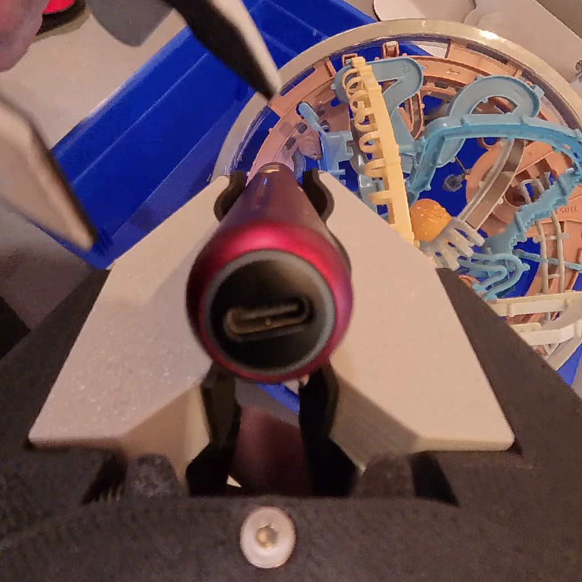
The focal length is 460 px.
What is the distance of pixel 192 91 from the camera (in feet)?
0.873

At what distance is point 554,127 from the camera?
0.561 feet

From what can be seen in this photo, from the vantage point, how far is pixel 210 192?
115mm

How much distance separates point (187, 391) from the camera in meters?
0.072

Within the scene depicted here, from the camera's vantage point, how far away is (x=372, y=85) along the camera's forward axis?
174 mm

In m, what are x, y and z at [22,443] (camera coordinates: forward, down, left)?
(0.065, 0.019, 0.037)

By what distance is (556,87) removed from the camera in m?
0.218

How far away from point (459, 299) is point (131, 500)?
0.208 ft

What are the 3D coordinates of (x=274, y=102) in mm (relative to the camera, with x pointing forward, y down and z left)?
(226, -101, 9)

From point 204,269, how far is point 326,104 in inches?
7.65

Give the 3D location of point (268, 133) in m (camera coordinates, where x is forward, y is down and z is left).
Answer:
(0.235, -0.088, 0.012)

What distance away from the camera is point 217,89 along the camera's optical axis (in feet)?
0.963

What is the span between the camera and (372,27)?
214 mm

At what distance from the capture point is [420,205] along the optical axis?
19.6cm
